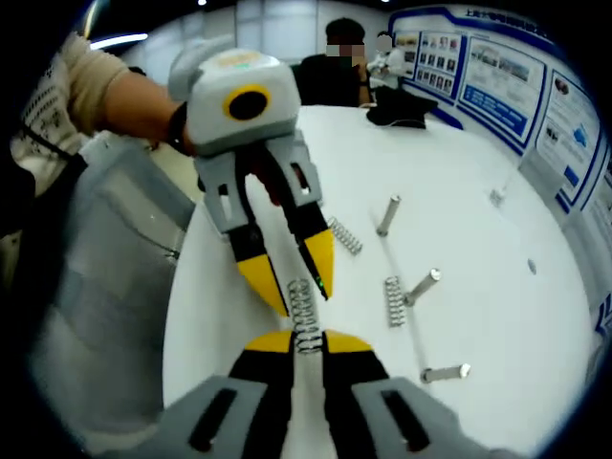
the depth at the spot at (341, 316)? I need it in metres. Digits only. 0.176
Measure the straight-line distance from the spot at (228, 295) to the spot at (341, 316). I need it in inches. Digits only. 4.5
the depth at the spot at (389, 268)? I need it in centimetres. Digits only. 21.0
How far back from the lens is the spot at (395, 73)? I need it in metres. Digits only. 1.578
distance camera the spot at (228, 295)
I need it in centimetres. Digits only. 18.6
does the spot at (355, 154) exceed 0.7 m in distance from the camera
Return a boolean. False
